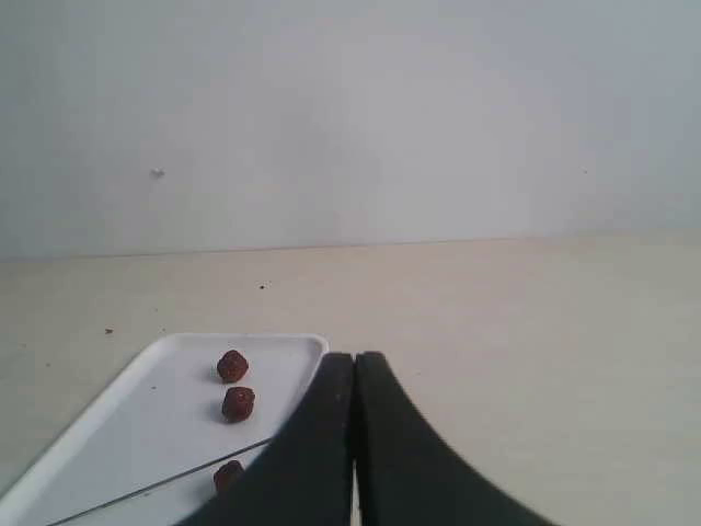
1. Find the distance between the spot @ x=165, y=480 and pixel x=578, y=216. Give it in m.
Looks like 0.53m.
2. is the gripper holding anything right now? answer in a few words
no, nothing visible
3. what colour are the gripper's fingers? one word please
black
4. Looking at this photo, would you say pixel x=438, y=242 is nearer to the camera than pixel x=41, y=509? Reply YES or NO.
NO
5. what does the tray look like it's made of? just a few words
probably plastic
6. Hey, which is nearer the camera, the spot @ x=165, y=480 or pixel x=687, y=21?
The closer one is the spot @ x=165, y=480.
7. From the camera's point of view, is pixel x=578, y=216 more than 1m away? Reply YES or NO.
NO
